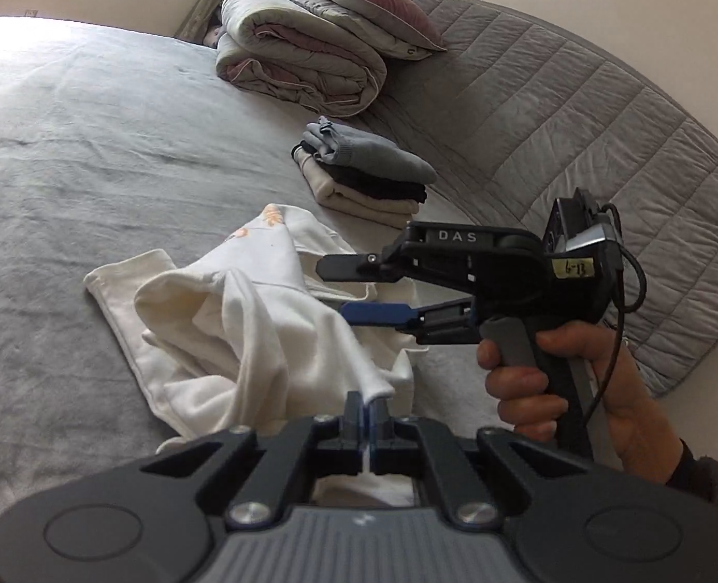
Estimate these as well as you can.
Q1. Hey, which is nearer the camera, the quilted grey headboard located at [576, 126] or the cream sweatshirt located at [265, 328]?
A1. the cream sweatshirt

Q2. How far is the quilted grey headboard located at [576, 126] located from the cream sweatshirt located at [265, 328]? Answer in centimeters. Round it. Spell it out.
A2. ninety-nine centimetres

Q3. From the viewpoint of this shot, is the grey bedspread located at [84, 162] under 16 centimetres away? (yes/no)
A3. no

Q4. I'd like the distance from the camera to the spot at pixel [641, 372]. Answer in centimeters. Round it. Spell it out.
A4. sixty-four centimetres

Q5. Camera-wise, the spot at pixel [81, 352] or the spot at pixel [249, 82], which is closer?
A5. the spot at pixel [81, 352]

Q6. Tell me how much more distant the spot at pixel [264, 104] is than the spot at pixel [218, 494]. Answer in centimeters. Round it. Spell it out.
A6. eighty-two centimetres

